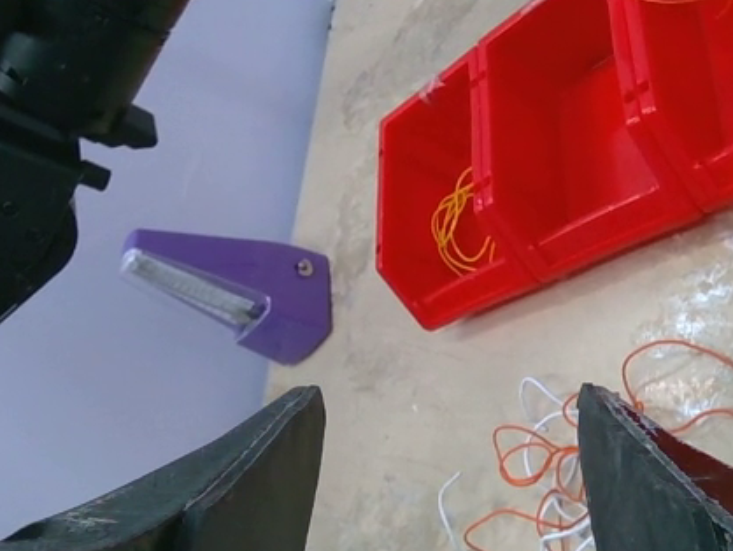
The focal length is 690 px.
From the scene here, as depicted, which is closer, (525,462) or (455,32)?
(525,462)

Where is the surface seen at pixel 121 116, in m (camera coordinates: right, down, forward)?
(-0.100, -0.065, 0.304)

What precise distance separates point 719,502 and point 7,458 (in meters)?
0.78

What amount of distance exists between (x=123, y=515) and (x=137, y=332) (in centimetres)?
76.9

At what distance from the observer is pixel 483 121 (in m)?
0.48

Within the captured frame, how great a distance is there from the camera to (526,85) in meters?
0.51

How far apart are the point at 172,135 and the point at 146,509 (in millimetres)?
844

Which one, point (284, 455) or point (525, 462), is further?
point (525, 462)

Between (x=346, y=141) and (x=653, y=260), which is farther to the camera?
(x=346, y=141)

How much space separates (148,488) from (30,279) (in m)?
0.24

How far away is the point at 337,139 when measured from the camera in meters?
0.84

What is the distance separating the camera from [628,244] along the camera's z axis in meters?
0.41

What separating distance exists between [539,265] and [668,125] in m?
0.13

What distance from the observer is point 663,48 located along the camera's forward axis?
38.5 centimetres

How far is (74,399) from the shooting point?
30.22 inches

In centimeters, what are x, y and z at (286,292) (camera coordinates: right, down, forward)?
(-8.0, 1.8, 72.2)

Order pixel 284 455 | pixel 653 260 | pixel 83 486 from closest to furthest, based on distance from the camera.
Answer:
1. pixel 284 455
2. pixel 653 260
3. pixel 83 486

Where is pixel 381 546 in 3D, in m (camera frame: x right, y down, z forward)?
(0.012, 0.227, 0.567)

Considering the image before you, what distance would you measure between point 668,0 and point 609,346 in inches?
8.55

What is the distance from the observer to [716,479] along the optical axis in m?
0.09

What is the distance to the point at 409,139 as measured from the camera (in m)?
0.59

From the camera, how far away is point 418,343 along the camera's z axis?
0.60 meters

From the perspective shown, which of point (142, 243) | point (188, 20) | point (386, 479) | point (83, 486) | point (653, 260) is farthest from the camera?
point (188, 20)
